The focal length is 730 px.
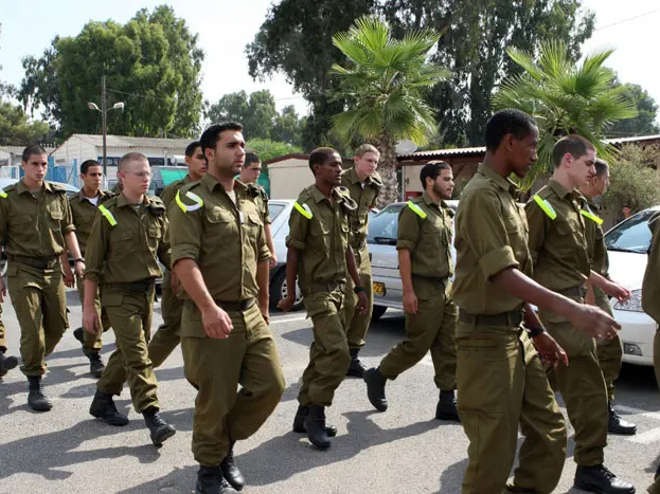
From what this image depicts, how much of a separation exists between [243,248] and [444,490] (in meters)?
1.77

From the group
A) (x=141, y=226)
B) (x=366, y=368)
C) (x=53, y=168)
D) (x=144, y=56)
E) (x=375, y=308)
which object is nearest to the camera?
(x=141, y=226)

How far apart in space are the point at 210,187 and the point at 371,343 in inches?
183

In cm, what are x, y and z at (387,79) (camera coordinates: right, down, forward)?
(125, -365, 1579)

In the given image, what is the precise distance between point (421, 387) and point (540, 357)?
116 inches

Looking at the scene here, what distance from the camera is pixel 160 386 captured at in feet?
20.8

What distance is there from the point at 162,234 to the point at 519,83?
10595 millimetres

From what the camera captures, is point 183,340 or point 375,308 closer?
point 183,340

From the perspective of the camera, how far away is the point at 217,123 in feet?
12.6

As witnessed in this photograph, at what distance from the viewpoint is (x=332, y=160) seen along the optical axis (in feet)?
17.3

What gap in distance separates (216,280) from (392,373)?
210 centimetres

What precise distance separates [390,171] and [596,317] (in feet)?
50.5

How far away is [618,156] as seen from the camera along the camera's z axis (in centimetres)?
1639

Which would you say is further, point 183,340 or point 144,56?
point 144,56

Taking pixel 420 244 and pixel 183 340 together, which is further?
pixel 420 244

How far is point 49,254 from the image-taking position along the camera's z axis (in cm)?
607

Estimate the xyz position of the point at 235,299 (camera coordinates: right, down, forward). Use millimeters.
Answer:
(-503, 283, 3885)

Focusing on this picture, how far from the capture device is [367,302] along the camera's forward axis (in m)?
5.74

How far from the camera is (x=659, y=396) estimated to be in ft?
19.6

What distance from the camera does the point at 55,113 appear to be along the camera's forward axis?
210ft

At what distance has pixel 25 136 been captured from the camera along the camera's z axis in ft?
204

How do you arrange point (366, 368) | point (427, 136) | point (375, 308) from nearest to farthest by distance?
point (366, 368), point (375, 308), point (427, 136)

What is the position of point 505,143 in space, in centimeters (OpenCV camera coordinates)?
(77, -45, 316)
